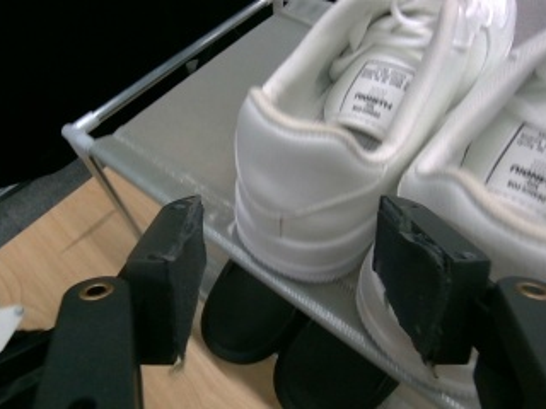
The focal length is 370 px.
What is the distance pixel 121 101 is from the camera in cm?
30.3

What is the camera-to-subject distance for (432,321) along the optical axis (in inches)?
2.91

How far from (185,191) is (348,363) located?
20.9 cm

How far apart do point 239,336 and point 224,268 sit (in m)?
0.074

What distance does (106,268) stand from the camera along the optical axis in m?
0.432

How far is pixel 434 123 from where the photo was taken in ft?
0.564

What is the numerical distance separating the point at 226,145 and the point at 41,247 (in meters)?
0.328

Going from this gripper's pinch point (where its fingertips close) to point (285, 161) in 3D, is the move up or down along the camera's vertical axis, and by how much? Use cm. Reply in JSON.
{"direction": "up", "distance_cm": 2.3}

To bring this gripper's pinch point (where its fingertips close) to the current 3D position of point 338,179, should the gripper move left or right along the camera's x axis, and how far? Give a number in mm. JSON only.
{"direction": "right", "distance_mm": 21}

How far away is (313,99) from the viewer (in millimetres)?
233

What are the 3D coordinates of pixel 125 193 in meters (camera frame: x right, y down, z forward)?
(-0.200, -0.015, 0.495)

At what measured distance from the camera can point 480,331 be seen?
0.232ft

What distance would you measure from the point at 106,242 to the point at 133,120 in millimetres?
220

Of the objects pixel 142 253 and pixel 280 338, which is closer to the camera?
pixel 142 253

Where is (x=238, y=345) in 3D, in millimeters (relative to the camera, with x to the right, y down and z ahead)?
(-32, 129, 338)

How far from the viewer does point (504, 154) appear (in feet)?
0.580

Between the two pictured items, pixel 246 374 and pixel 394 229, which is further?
pixel 246 374

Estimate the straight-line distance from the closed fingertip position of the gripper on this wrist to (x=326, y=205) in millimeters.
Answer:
46

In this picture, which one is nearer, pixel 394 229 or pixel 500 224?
pixel 394 229

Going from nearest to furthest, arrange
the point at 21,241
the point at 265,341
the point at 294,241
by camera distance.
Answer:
the point at 294,241
the point at 265,341
the point at 21,241

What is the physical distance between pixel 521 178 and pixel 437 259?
0.431ft

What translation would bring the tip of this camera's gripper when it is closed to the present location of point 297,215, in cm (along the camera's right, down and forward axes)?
(0.6, -0.2, 4.7)

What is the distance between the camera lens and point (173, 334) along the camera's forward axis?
0.072m

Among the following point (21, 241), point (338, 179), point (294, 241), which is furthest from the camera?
point (21, 241)

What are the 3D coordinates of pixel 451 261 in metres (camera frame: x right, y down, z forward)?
(0.033, 0.011, 0.069)

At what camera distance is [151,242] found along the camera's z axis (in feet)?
0.245

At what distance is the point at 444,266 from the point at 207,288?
1.174ft
